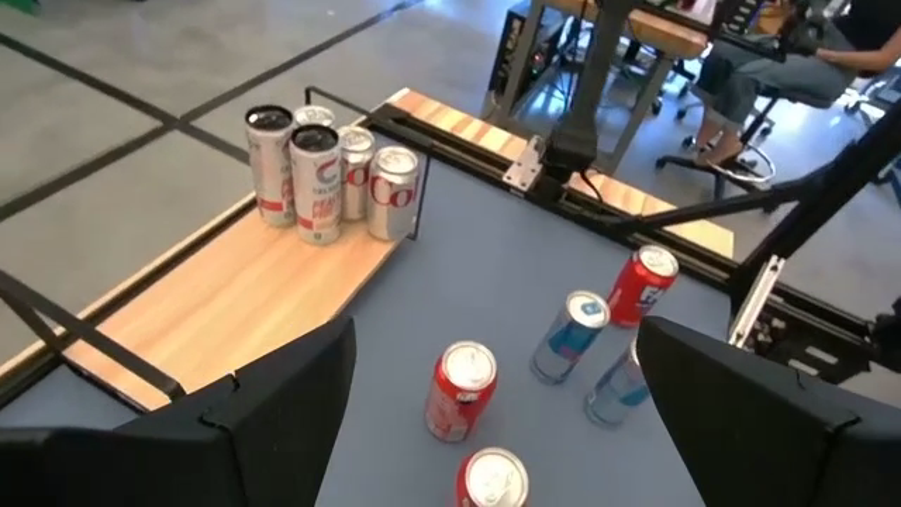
The blue-tabbed can at column 583, row 317 is the goal: which vertical direction on screen gets the silver can at column 268, row 120 there? Down
To get the blue-tabbed can at column 583, row 317 over to the silver can at column 268, row 120, would it have to go right or left in the image? Left
Pretend the robot grabs the red can at column 649, row 272 and brings it to the silver can at column 268, row 120. Does the gripper carry it left or right in the frame? Left
Does the blue-tabbed can at column 583, row 317 measure over 0.07 m across? True or false? False
In the photo, compared with the silver can at column 268, row 120, is the red can at column 649, row 272 down or up? Down
